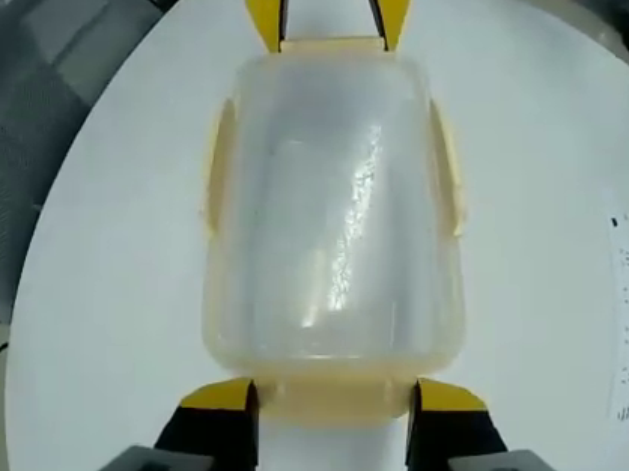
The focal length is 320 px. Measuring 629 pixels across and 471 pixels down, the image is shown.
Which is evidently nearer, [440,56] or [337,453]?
[337,453]

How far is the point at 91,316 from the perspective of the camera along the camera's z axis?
0.20 metres

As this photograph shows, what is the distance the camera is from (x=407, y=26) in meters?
0.32

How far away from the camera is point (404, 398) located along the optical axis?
10.2 cm

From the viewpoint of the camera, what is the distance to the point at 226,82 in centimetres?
27.4

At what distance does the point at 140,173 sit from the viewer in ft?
0.78

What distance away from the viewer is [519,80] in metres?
0.30

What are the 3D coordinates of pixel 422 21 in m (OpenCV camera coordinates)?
(0.136, -0.276, 0.324)

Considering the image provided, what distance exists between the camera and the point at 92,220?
22.3 cm

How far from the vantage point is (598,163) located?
0.26 meters

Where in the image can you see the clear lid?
(333, 196)

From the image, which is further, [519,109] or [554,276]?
[519,109]

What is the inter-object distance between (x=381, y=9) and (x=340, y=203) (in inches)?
4.76

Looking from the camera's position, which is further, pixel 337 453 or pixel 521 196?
pixel 521 196

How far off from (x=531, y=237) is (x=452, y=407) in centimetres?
21.0

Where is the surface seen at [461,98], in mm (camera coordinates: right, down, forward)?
(148, -139, 276)

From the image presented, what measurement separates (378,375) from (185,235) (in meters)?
0.17

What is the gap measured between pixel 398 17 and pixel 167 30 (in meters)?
0.32
